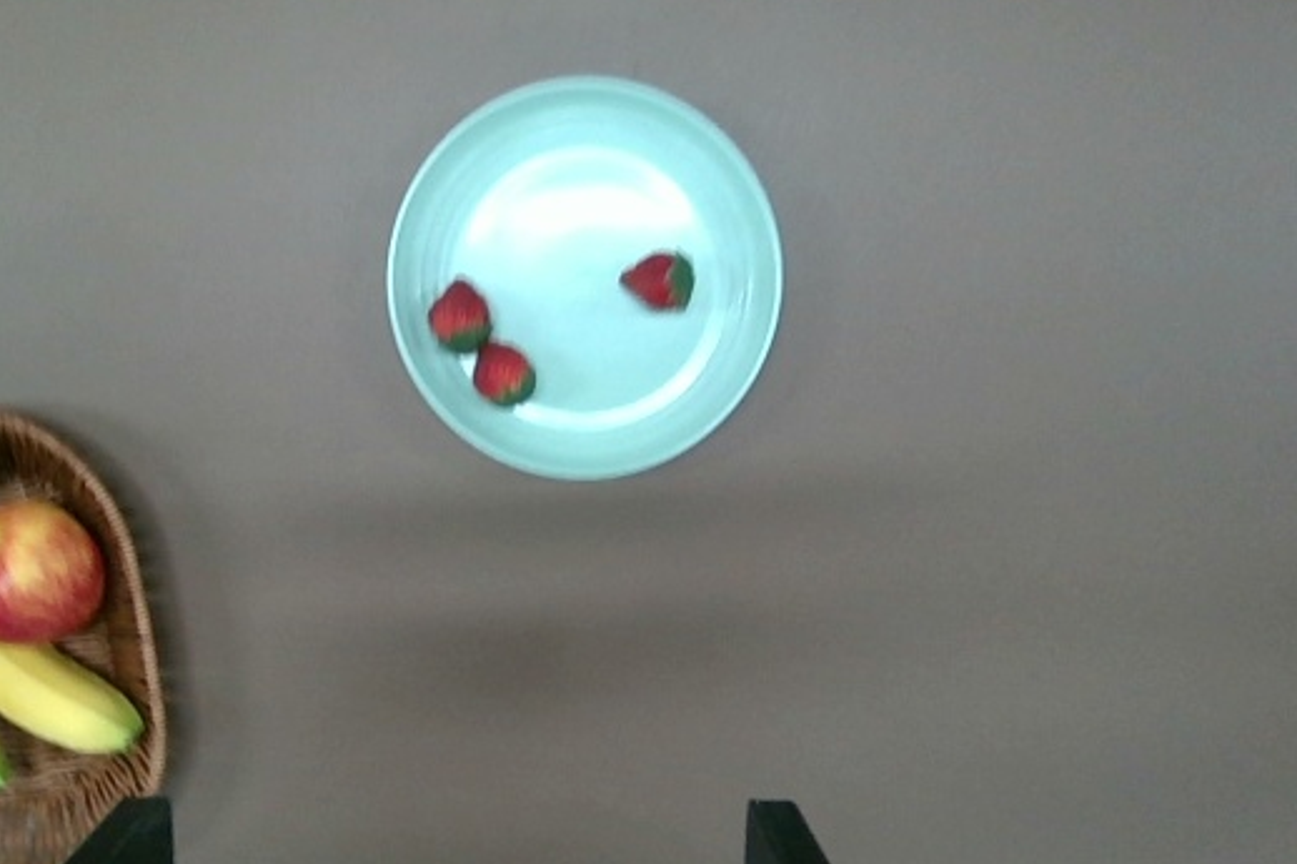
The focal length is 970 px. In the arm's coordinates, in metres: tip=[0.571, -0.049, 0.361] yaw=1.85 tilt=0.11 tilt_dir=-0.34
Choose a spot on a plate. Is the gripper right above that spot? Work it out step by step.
Plate: at (567, 179)
Where the gripper would land: (546, 455)
Offset right in the picture ≈ 0.012 m
Offset up in the picture ≈ 0.141 m
Picture right, in the arm's axes = (cos(yaw), sin(yaw)) = (cos(1.85), sin(1.85)) = (-0.276, 0.961)
Picture up, in the arm's axes = (-sin(yaw), cos(yaw)) = (-0.961, -0.276)
Move = offset right × picture right + offset up × picture up = 0.012 × (-0.276, 0.961) + 0.141 × (-0.961, -0.276) = (-0.139, -0.027) m
Target = tip + move = (0.571, -0.049) + (-0.139, -0.027) = (0.432, -0.076) m
Distance to move = √((-0.139)² + (-0.027)²) = 0.142 m
Lined up (within 0.02 m)? 0.142 ≥ 0.02, so no
